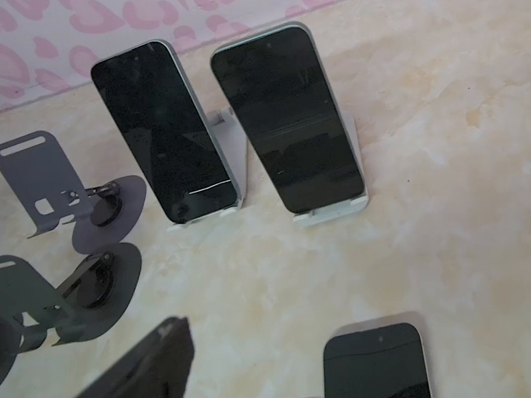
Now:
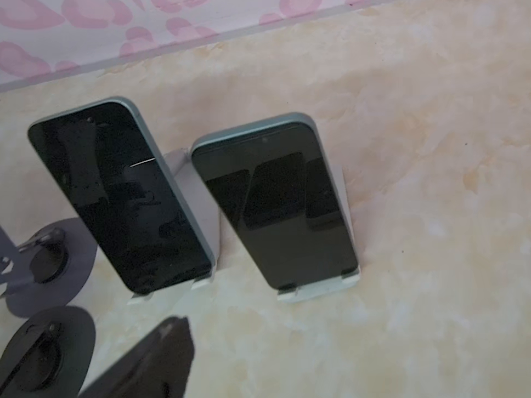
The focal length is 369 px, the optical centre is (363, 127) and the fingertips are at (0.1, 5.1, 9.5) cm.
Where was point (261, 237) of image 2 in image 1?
[281, 165]
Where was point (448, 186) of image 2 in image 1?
[452, 124]
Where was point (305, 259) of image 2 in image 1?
[319, 185]
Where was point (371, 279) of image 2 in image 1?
[379, 205]
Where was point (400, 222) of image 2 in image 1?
[406, 157]
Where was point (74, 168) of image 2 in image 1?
[125, 102]
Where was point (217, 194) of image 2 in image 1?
[244, 124]
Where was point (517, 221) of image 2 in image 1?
[517, 148]
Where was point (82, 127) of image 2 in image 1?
[131, 64]
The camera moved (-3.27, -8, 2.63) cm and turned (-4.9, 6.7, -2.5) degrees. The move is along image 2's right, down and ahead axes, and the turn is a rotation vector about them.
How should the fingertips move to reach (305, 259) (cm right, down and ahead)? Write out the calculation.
Match in image 1: (319, 185)
Lens distortion: small
Corrected for the turn = (319, 185) rotated by (4.9, -6.7, 2.5) degrees = (273, 151)
Parallax in y = 151 - 259 = -108 px
Pixels from centre = 151 - 127 = 24 px
Depth = (focal length × move down - pixels from centre × move ahead) / parallax = (369 × (-8) - 24 × 2.63) / (-108) = (-2952 - 63.12) / (-108) = -3015.12 / (-108) = 27.9 cm
Right of the camera ≈ -4.4 cm
Down from the camera ≈ 9.3 cm
Offset = (right, down, depth) - fingertips = (-4.4, 9.3, 27.9) - (0.1, 5.1, 9.5) = (-4.5, 4.2, 18.4) cm
Is that point where the fingertips would close? no
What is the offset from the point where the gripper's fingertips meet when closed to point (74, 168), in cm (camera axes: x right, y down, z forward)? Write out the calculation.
Match in image 1: (125, 102)
Lens distortion: small
Corrected for the turn = (125, 102) rotated by (4.9, -6.7, 2.5) degrees = (58, 54)
Parallax in y = 54 - 168 = -114 px
Pixels from centre = 54 - 127 = -73 px
Depth = (focal length × move down - pixels from centre × move ahead) / parallax = (369 × (-8) - (-73) × 2.63) / (-114) = (-2952 - (-191.99)) / (-114) = -2760.01 / (-114) = 24.2 cm
Right of the camera ≈ -19.0 cm
Down from the camera ≈ 2.5 cm
Offset = (right, down, depth) - fingertips = (-19.0, 2.5, 24.2) - (0.1, 5.1, 9.5) = (-19.1, -2.6, 14.7) cm
Is that point where the fingertips would close? no
